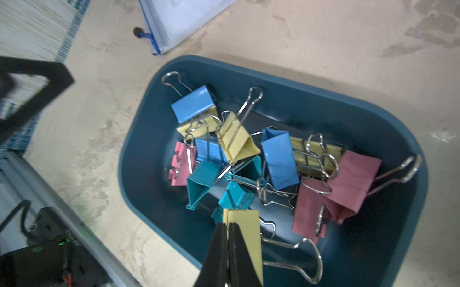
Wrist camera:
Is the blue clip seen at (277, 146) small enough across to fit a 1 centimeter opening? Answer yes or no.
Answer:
No
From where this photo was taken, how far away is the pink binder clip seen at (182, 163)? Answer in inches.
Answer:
8.0 inches
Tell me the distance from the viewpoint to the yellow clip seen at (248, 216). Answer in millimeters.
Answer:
93 millimeters
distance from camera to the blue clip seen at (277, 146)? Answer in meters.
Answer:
0.145 meters
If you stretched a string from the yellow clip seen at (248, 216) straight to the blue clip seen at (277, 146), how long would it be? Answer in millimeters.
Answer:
71 millimeters
